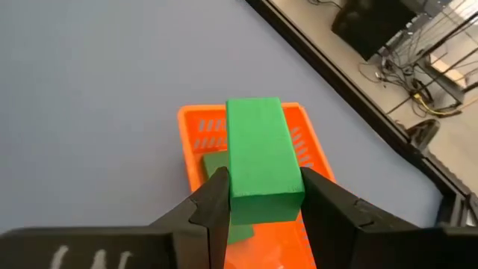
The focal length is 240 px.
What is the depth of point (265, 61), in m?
0.33
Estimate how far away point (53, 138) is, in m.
0.18
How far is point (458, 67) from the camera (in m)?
2.35
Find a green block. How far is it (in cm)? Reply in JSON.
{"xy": [266, 187], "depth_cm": 9.1}
